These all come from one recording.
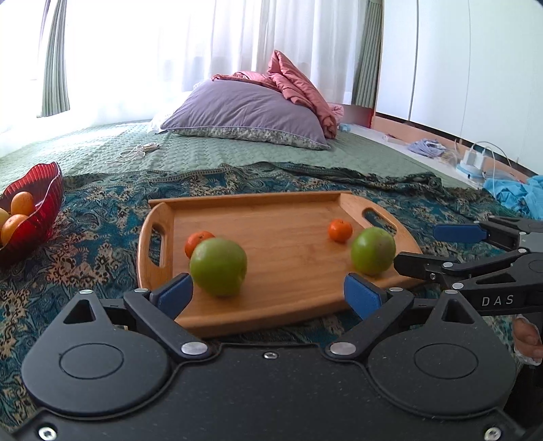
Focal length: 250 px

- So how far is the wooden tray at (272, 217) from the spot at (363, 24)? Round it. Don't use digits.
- one hundred ninety-two centimetres
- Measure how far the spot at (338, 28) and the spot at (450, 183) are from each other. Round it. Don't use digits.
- one hundred forty-five centimetres
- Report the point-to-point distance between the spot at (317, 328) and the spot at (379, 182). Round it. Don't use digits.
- forty-eight centimetres
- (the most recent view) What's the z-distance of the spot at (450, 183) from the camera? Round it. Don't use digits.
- seventy centimetres
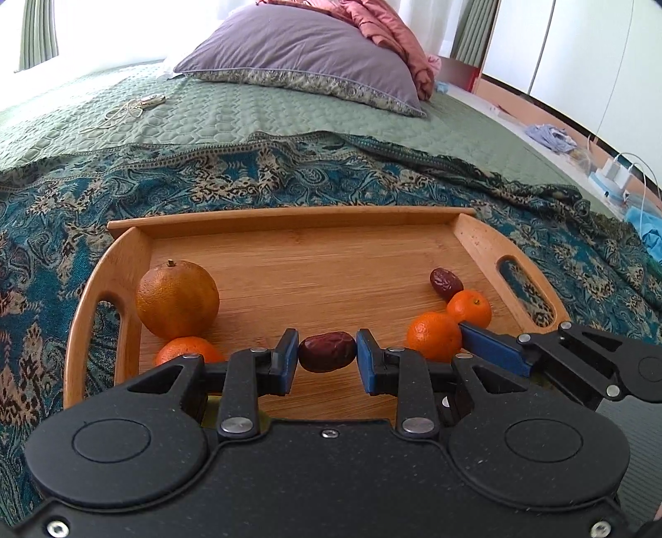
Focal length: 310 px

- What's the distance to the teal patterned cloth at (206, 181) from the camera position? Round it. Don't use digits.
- thirty-two centimetres
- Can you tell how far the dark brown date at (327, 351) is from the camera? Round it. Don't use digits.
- fourteen centimetres
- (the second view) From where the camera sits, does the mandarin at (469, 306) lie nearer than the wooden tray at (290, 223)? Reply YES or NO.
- YES
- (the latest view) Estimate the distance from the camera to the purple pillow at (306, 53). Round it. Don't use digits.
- sixty-five centimetres
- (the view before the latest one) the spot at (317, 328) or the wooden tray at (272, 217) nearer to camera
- the spot at (317, 328)
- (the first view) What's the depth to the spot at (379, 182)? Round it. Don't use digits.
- sixty centimetres
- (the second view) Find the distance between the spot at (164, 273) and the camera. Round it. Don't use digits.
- fifteen centimetres
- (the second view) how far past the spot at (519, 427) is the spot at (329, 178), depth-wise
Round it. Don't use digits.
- thirty centimetres
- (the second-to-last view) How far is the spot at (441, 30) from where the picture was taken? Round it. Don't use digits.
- eighty-nine centimetres
